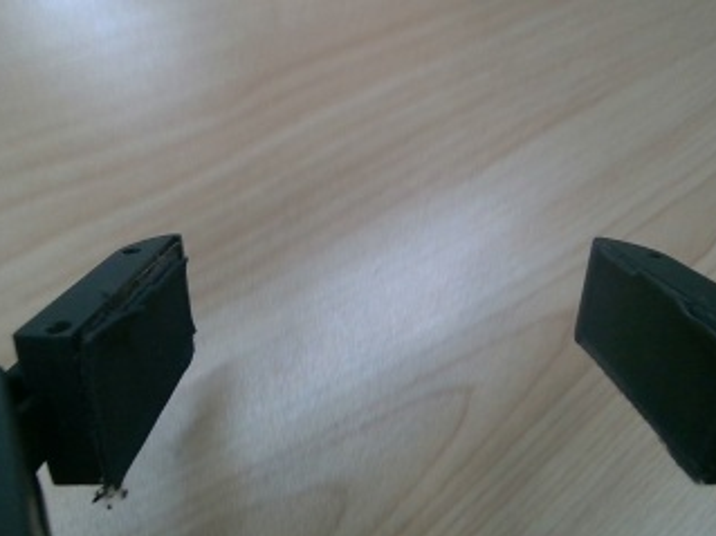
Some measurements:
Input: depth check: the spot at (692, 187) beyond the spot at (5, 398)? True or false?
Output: True.
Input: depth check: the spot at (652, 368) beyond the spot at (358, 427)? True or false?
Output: False.
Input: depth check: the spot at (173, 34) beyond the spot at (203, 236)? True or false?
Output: True.
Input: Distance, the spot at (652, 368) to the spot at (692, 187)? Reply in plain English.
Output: Estimated: 4.8 in.
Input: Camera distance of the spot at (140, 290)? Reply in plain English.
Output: It's about 3.3 in away.
